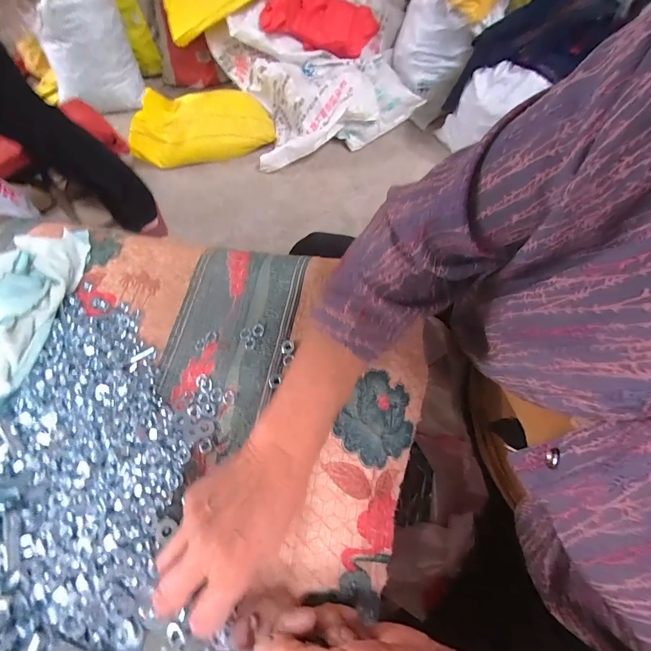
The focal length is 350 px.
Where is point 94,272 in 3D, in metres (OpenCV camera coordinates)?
(-0.306, -0.071, 0.435)

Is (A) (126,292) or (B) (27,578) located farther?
(A) (126,292)

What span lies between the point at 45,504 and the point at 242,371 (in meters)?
0.205

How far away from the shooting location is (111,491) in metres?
0.301

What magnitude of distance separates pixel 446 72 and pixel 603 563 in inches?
60.62

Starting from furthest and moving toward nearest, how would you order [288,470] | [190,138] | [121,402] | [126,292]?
[190,138] → [126,292] → [121,402] → [288,470]

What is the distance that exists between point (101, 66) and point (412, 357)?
67.07 inches

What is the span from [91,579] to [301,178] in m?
1.210

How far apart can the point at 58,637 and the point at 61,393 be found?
0.655 ft

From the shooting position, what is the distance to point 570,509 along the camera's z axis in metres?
0.248

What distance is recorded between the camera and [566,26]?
1041 mm

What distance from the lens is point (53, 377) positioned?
0.349 meters

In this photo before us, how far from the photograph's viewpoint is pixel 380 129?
52.16 inches

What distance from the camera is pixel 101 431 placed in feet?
1.036

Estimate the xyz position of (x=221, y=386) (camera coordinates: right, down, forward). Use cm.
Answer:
(-11.0, 6.2, 35.7)

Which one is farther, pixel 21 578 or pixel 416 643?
pixel 21 578

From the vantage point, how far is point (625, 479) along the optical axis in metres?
0.205

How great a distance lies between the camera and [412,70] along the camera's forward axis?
135.6 cm

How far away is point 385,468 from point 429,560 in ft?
0.491

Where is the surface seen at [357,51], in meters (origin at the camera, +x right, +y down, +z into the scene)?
(0.131, -1.205, 1.524)

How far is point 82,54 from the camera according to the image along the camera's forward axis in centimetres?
123.1

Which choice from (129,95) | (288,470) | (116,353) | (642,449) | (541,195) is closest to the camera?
(642,449)

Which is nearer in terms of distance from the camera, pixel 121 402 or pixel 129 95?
pixel 121 402
